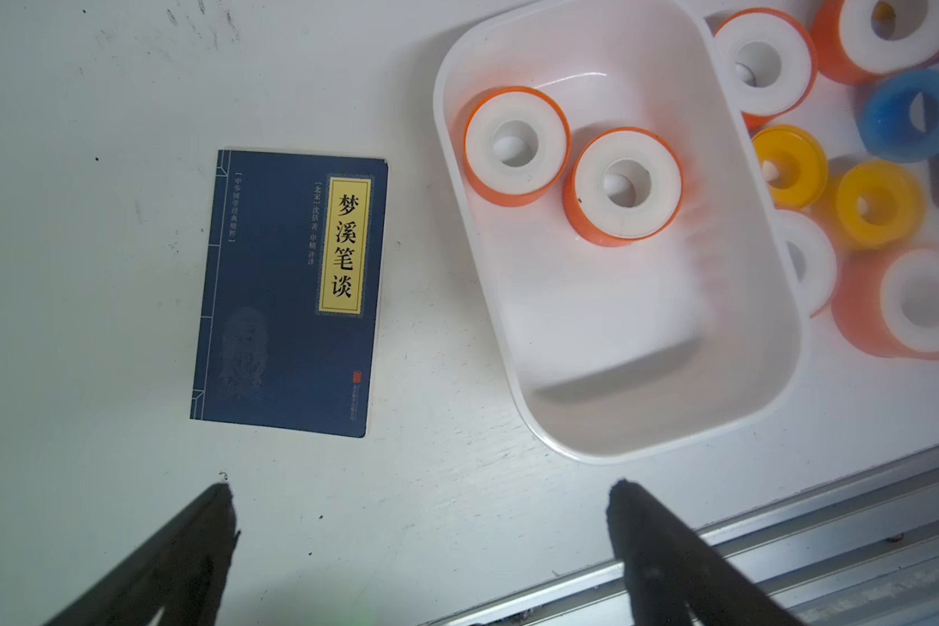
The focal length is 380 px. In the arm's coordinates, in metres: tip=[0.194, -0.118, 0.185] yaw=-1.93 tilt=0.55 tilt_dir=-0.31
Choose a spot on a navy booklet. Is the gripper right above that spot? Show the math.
Navy booklet: at (291, 295)
Where the gripper would land: (441, 386)
Gap right in the picture ≈ -0.107 m
Gap up in the picture ≈ 0.060 m
Picture right, in the arm's axes = (cos(yaw), sin(yaw)) = (cos(-1.93), sin(-1.93)) = (-0.352, -0.936)
Picture up, in the arm's axes = (-sin(yaw), cos(yaw)) = (0.936, -0.352)
Move = gap right · picture right + gap up · picture up = -0.107 · (-0.352, -0.936) + 0.060 · (0.936, -0.352) = (0.094, 0.079) m
Target = tip + move = (0.194, -0.118) + (0.094, 0.079) = (0.288, -0.039) m
Length of the move = √(0.094² + 0.079²) = 0.123 m
Lined up (within 0.02 m)? 0.123 ≥ 0.02, so no
